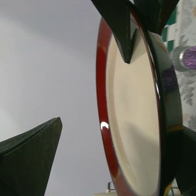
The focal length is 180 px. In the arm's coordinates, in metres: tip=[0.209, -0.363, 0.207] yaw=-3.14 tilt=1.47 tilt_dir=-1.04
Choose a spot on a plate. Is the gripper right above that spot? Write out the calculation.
Plate: pixel (132, 102)
Spot straight below the gripper: (138, 122)
Error right in the image: about -0.007 m
Error up in the image: about 0.018 m
Image right, in the arm's axes = (cos(yaw), sin(yaw)) = (cos(-3.14), sin(-3.14)) = (-1.000, -0.002)
Image up, in the arm's axes = (-sin(yaw), cos(yaw)) = (0.002, -1.000)
Move = error right * image right + error up * image up = -0.007 * (-1.000, -0.002) + 0.018 * (0.002, -1.000) = (0.007, -0.018) m
Goal = tip + move = (0.209, -0.363) + (0.007, -0.018) = (0.216, -0.381) m
Length of the move = sqrt(0.007^2 + (-0.018)^2) = 0.019 m
Lined up (within 0.02 m)? 0.019 < 0.02, so yes
